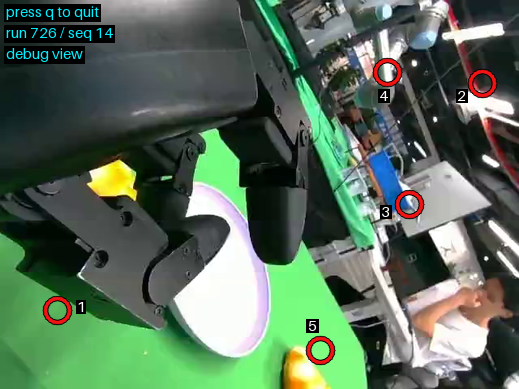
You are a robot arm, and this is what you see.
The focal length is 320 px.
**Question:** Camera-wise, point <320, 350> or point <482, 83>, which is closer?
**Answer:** Point <320, 350> is nearer.

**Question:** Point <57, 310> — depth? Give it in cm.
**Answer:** 20.7 centimetres or so.

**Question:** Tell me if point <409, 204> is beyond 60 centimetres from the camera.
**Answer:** Yes.

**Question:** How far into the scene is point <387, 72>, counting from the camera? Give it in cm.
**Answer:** Depth: 154.5 centimetres.

